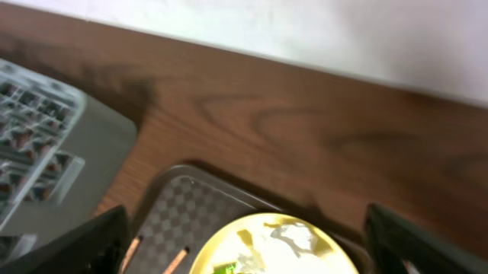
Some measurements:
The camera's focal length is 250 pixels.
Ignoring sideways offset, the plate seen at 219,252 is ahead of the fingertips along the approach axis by 13.1 cm.
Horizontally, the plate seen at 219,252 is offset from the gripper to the left.
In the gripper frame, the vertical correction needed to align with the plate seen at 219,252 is 17.0 cm down.
